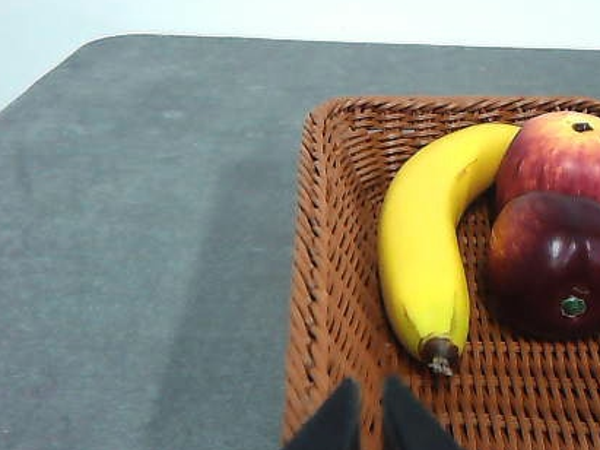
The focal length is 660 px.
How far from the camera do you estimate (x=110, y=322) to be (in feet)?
1.057

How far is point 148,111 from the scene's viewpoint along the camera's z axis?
1.774 feet

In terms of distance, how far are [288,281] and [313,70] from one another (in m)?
0.332

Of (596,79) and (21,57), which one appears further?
(21,57)

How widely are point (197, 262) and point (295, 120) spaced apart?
0.654 ft

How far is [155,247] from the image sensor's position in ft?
1.229

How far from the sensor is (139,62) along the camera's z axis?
651 millimetres

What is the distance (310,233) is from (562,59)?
1.665ft

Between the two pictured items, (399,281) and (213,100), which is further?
(213,100)

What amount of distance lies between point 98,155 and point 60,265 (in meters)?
0.130

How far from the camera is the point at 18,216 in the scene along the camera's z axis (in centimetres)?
40.4

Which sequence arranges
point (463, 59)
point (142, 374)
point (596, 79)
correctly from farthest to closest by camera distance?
point (463, 59) → point (596, 79) → point (142, 374)

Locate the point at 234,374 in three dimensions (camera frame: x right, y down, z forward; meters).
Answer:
(-0.028, 0.065, 0.290)

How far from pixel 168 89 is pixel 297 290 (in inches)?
15.47

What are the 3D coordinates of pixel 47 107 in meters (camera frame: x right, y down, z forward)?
(-0.197, -0.092, 0.551)

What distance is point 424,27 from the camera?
2.260 ft

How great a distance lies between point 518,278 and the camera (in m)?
0.269

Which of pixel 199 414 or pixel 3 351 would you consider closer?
pixel 199 414

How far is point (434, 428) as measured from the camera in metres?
0.097

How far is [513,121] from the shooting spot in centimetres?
38.4

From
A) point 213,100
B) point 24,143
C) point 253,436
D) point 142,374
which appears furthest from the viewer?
point 213,100

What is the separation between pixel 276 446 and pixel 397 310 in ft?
0.231

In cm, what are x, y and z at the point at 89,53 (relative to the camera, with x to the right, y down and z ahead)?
(-20.2, -16.6, 67.5)
